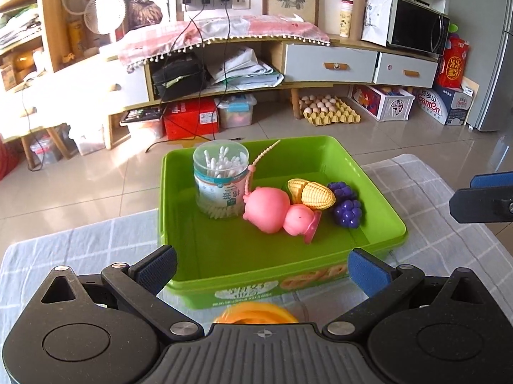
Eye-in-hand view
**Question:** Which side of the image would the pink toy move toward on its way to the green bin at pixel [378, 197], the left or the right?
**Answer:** Right

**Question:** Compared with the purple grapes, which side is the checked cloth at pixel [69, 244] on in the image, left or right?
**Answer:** Left

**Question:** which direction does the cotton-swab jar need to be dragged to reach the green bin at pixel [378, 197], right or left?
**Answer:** Right

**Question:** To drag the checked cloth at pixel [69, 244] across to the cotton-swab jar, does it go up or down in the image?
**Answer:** Up

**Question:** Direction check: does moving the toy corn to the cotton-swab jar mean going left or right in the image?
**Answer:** Left

